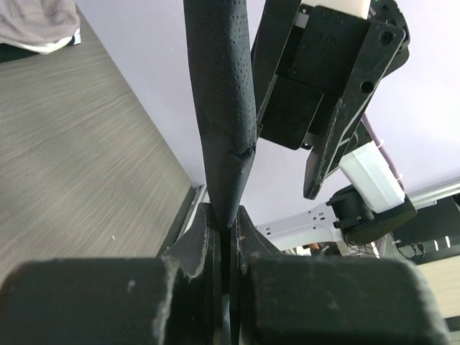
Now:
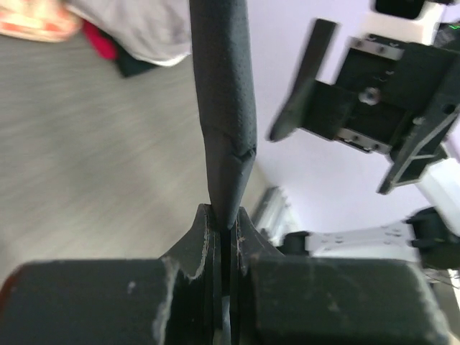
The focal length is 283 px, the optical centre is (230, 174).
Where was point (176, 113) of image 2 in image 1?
[66, 111]
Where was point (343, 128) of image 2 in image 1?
hidden
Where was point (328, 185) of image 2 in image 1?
[253, 177]
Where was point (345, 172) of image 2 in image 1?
[267, 161]
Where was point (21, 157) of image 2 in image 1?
out of view
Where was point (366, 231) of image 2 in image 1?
[291, 214]
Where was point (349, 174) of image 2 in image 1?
[271, 162]
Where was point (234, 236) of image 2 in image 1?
on the gripper
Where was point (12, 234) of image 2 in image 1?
out of view
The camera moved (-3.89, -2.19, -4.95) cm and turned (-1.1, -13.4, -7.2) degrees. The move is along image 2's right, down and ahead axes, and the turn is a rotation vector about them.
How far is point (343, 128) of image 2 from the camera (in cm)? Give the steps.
Same point in image 1: hidden, so can't triangulate
Depth ~ 27.8 cm
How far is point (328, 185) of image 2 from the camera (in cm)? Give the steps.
Same point in image 1: (253, 177)
Lens distortion: small
Corrected for the turn = (253, 177) rotated by (1.1, 13.4, 7.2) degrees = (322, 179)
Parallax in x = 322 - 328 = -6 px, too small to triangulate
Depth ~ 87.3 cm
